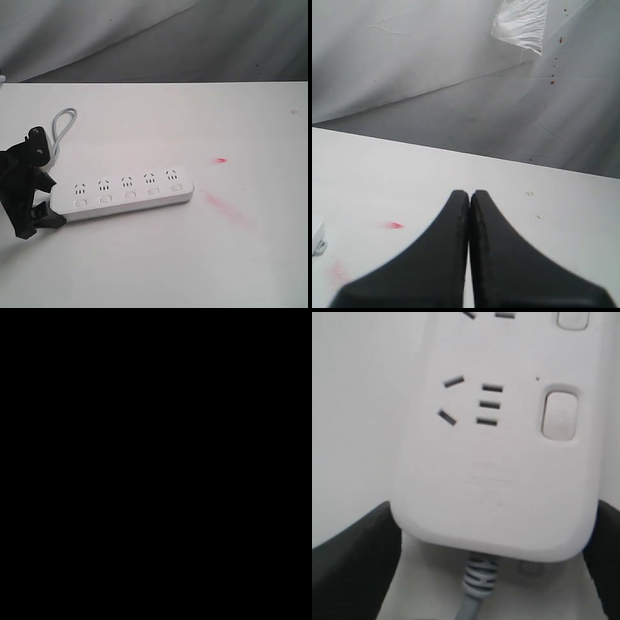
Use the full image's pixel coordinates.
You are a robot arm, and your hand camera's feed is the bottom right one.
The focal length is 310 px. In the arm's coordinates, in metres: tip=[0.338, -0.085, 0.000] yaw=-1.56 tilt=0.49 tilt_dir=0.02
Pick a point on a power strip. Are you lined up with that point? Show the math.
Power strip: pixel (498, 472)
Spot straight below the gripper: (494, 536)
Gap right in the picture ≈ 0.001 m
Gap up in the picture ≈ 0.022 m
Picture right, in the arm's axes = (cos(yaw), sin(yaw)) = (cos(-1.56), sin(-1.56)) = (0.011, -1.000)
Picture up, in the arm's axes = (-sin(yaw), cos(yaw)) = (1.000, 0.011)
Move = gap right * picture right + gap up * picture up = 0.001 * (0.011, -1.000) + 0.022 * (1.000, 0.011) = (0.022, -0.001) m
Goal = tip + move = (0.338, -0.085) + (0.022, -0.001) = (0.360, -0.086) m
Distance to move = sqrt(0.022^2 + (-0.001)^2) = 0.022 m
Lined up (within 0.02 m)? 0.022 >= 0.02, so no
